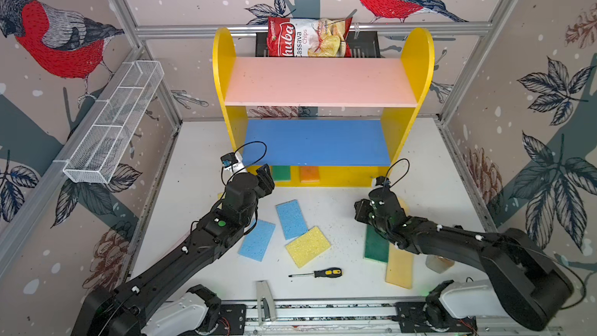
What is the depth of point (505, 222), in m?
0.92
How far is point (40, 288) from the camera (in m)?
0.61
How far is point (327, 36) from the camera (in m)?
0.87
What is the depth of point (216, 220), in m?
0.59
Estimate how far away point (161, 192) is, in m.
1.02
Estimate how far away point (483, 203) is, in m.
1.02
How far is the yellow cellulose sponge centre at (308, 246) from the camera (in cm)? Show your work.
Opposite edges: (292, 256), (324, 235)
Real span ≈ 12.0 cm
Span in the image = sqrt((324 - 292)^2 + (256 - 235)^2) = 38 px
Focal length ≈ 280 px
Depth = focal length * real span / span in the image = 280 * 12.0 / 38 = 88.4 cm
